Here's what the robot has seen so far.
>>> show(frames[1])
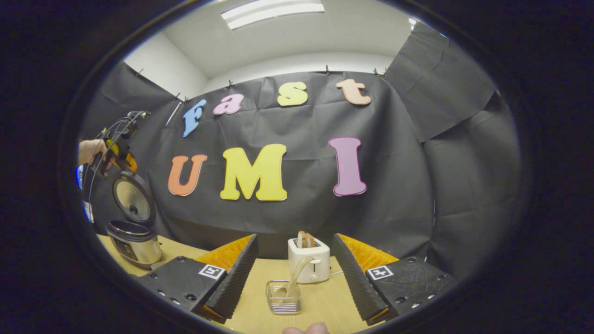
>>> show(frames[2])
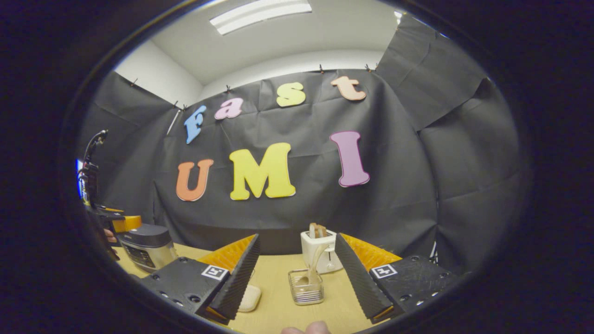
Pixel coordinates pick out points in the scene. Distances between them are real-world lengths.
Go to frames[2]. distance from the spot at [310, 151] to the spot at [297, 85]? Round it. Approximately 0.66m
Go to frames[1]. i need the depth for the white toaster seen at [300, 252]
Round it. Approximately 0.40m
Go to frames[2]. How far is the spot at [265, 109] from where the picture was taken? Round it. Approximately 0.88m
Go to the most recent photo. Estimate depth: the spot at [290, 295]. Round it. Approximately 0.31m
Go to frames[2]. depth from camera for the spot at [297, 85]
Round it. Approximately 0.91m
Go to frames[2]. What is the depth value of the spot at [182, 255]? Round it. Approximately 0.56m
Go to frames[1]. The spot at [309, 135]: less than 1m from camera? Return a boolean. True
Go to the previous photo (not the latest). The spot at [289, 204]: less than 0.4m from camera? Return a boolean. False
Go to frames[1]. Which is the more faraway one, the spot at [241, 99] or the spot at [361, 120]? The spot at [241, 99]
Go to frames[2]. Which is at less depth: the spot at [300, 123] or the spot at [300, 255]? The spot at [300, 255]
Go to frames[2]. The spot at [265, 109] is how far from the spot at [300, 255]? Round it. Approximately 0.98m
